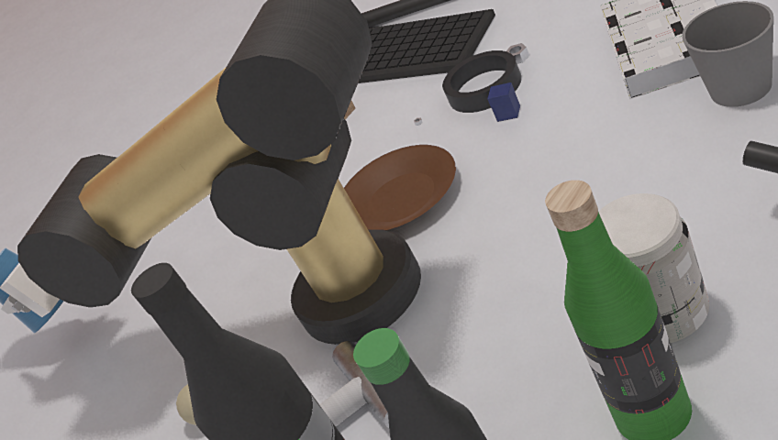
The distance between the lens and the cup near (739,64) is 36 in.
Along the camera's viewing axis, the bottle near (617,322) is 24 in out.
The estimated depth of the spot at pixel (643,354) from the camera is 25 in.
